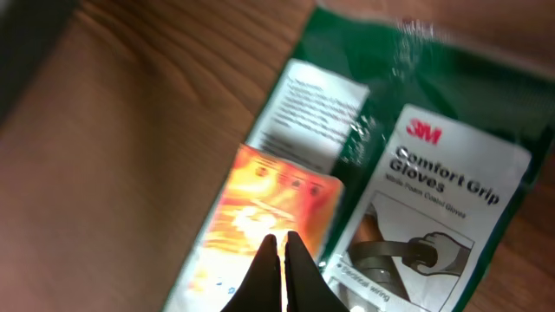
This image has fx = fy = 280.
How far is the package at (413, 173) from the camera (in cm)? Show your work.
Actual size ≈ 13.5 cm
Edge pixels: (269, 97), (508, 224)
Size in pixels = √((508 − 269)² + (224 − 97)²) = 271 px
Depth = focal length × actual size ÷ size in pixels = 280 × 13.5 ÷ 271 = 13.9 cm
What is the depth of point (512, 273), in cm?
12.9
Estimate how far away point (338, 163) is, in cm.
14.5
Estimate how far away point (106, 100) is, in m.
0.21
